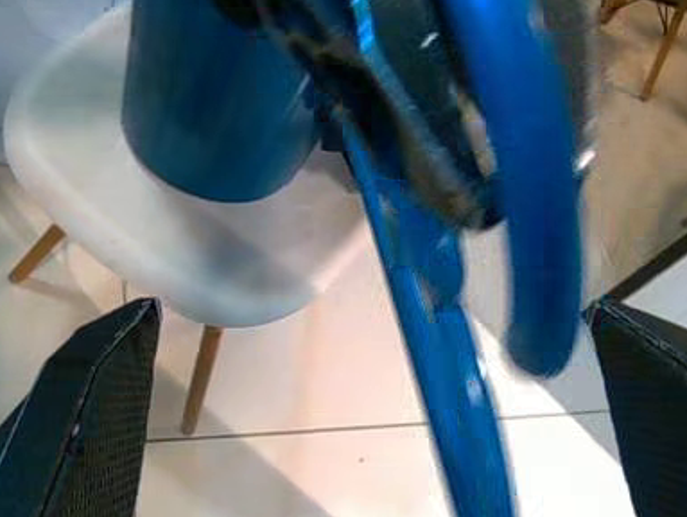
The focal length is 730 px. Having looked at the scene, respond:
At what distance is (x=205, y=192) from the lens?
2.852 feet

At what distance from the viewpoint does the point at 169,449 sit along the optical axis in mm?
1072

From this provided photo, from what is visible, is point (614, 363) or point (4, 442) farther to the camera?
point (614, 363)

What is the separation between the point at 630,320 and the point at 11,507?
0.298 ft

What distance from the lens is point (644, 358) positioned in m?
0.095

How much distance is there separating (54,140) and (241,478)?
0.558m

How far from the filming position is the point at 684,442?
0.285 feet

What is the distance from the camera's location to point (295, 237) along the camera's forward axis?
34.70 inches

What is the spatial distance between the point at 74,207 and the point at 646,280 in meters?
1.019

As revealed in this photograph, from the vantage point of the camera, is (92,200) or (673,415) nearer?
(673,415)

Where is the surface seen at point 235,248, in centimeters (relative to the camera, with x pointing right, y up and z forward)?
(-12.6, 1.3, 85.5)

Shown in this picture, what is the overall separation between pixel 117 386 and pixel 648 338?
0.224ft

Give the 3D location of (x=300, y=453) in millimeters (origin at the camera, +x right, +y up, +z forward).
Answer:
(-66, -302, 1141)

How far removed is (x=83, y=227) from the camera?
0.819 metres

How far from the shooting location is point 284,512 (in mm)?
1082

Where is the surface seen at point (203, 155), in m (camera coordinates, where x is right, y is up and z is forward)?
(-0.158, 0.118, 0.814)

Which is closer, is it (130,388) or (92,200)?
(130,388)

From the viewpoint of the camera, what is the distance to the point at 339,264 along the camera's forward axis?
888 millimetres

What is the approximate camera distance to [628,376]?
0.099 m

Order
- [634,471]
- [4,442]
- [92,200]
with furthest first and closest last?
[92,200] → [634,471] → [4,442]

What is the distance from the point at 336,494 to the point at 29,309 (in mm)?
555

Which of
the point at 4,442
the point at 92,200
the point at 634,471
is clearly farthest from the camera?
the point at 92,200

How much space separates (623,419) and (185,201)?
805 mm
